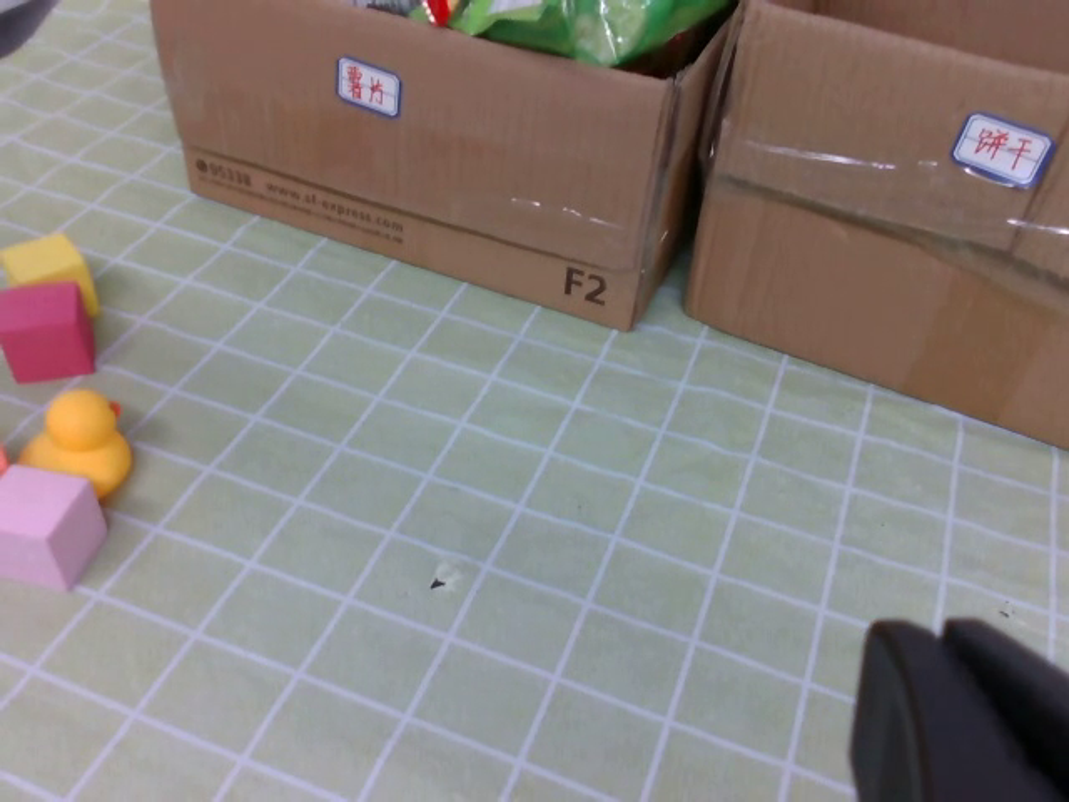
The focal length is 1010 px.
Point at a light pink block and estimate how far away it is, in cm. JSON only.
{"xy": [47, 522], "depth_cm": 41.0}
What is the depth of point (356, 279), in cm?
60.0
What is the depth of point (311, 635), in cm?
42.1
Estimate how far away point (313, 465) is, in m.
0.490
